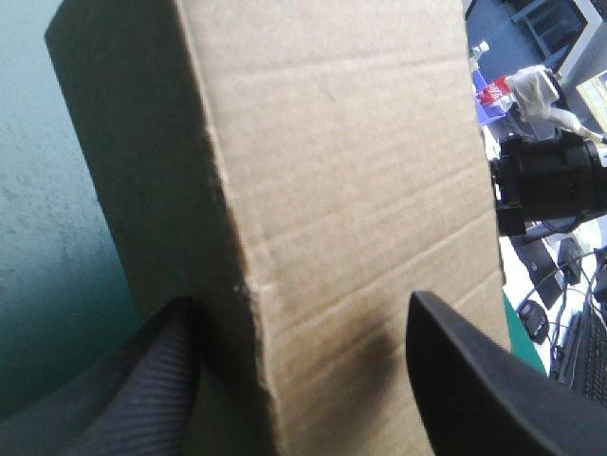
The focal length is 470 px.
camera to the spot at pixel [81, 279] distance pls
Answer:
34.1 centimetres
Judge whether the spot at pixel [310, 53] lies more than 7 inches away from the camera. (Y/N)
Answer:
N
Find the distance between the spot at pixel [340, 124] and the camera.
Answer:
11.9 centimetres
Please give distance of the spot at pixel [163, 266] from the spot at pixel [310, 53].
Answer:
6.9 centimetres
